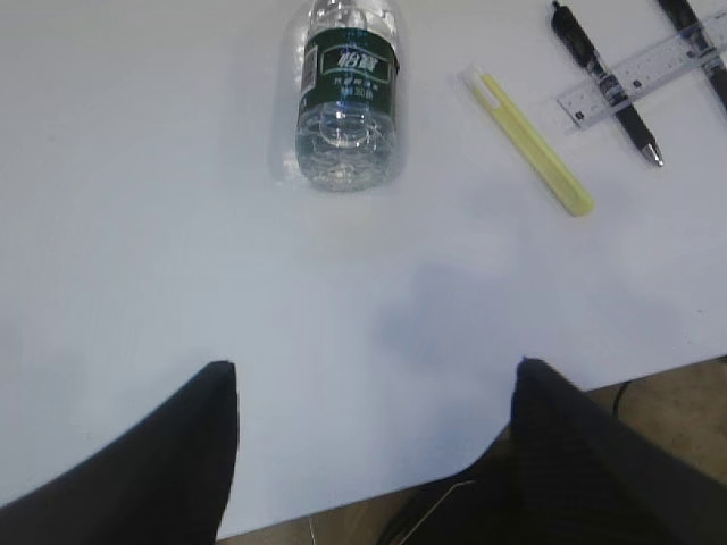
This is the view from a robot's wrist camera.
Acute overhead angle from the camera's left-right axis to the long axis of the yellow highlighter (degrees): 59
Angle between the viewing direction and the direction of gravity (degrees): 18
